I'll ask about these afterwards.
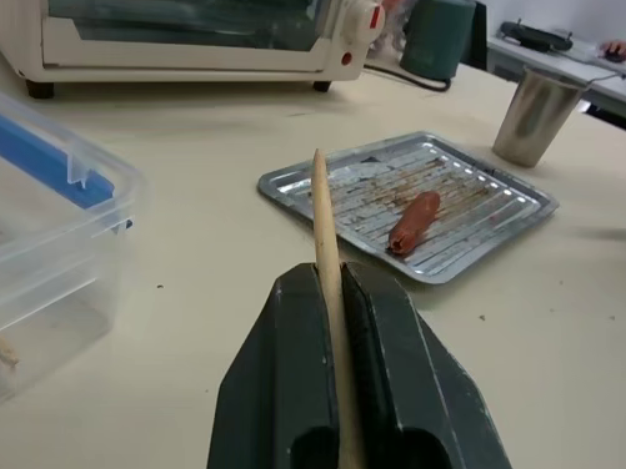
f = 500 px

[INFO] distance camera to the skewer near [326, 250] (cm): 10.4
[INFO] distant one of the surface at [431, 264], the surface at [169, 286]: surface at [431, 264]
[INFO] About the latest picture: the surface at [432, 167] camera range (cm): 43.4
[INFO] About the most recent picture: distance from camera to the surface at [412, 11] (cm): 73.1
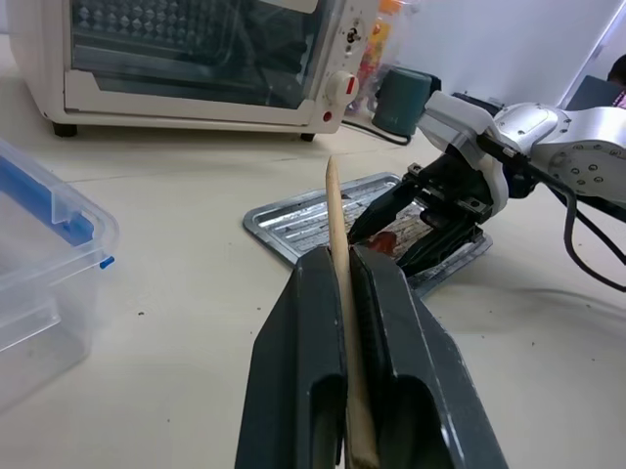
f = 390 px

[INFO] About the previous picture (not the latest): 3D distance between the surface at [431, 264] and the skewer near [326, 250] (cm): 20.6
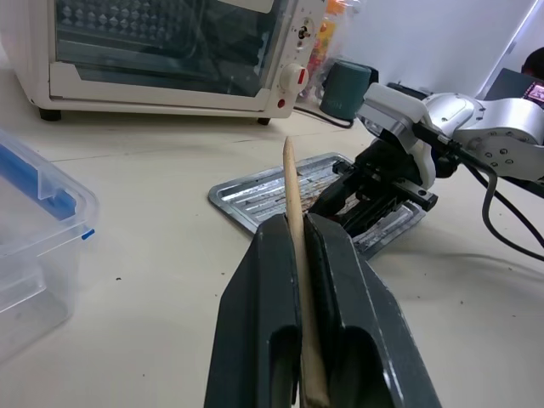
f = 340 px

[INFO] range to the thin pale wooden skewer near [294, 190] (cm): 11.7
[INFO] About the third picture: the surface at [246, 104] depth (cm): 44.2
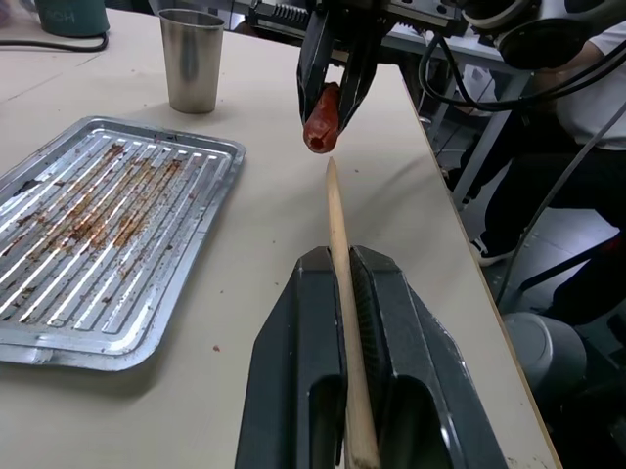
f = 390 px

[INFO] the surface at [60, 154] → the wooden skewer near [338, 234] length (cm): 27.7
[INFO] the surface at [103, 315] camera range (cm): 19.1
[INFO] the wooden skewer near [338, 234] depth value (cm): 10.7
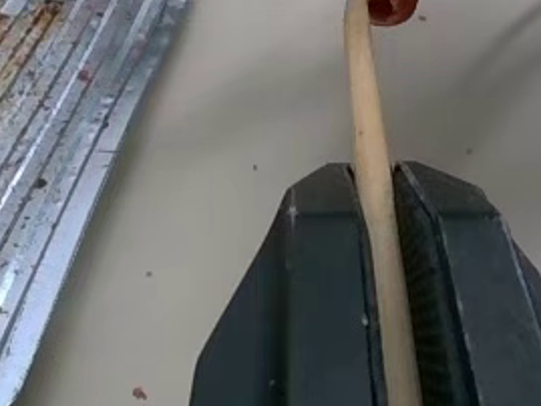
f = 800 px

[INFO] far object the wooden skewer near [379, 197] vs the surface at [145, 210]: surface at [145, 210]
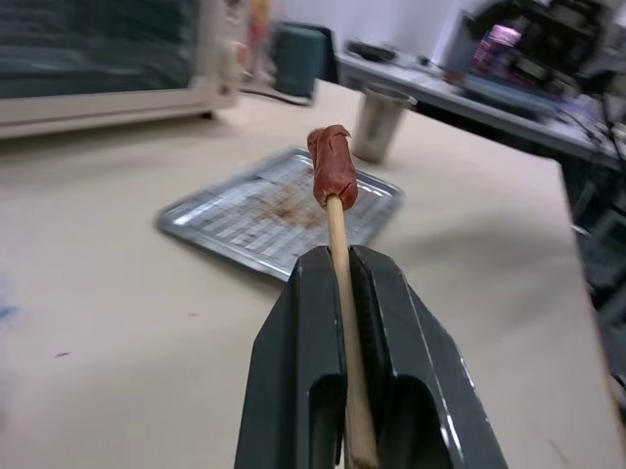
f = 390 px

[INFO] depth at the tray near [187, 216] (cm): 29.0
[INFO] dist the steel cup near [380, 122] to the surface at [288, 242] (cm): 25.7
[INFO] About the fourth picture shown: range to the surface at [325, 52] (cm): 20.1
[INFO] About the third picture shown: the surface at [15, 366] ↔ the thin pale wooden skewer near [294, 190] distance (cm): 14.1
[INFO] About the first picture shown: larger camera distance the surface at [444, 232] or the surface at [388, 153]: surface at [388, 153]
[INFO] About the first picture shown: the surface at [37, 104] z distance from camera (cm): 35.5
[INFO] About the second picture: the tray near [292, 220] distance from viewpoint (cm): 32.1
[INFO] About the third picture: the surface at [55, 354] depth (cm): 15.1
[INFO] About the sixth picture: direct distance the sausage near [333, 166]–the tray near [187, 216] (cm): 17.9
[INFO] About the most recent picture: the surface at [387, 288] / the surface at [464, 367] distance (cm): 1.9
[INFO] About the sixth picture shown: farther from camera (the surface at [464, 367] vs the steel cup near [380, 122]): steel cup near [380, 122]
